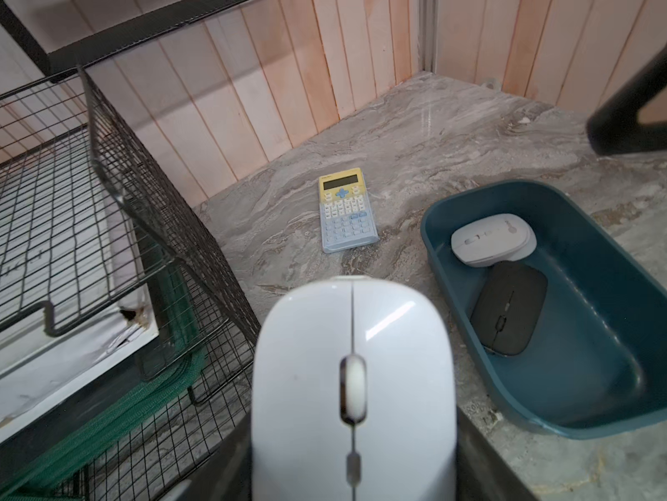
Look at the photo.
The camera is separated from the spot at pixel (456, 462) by 0.065 m.
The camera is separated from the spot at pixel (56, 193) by 0.248 m.
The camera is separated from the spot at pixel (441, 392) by 0.067 m.
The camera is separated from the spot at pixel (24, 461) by 0.197 m.
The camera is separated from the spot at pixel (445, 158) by 0.478 m.
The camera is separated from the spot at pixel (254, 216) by 0.492 m.
